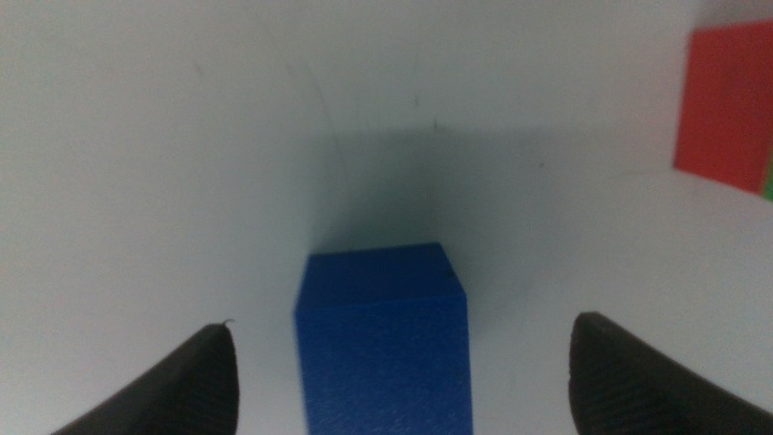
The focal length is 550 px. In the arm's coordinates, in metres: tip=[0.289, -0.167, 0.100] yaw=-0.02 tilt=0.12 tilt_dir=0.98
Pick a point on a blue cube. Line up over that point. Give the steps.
Blue cube: at (382, 301)
Spot straight below the gripper: (398, 297)
Error right in the image ~ -0.005 m
Error up in the image ~ -0.001 m
Image right, in the arm's axes = (cos(yaw), sin(yaw)) = (cos(-0.02), sin(-0.02)) = (1.000, -0.020)
Image up, in the arm's axes = (-sin(yaw), cos(yaw)) = (0.020, 1.000)
Move = error right * image right + error up * image up = -0.005 * (1.000, -0.020) + (-0.001) * (0.020, 1.000) = (-0.005, -0.001) m
Goal = tip + move = (0.289, -0.167) + (-0.005, -0.001) = (0.284, -0.168) m
Distance to move = sqrt((-0.005)**2 + (-0.001)**2) = 0.005 m
Already lined up (within 0.02 m)? 0.005 < 0.02, so yes
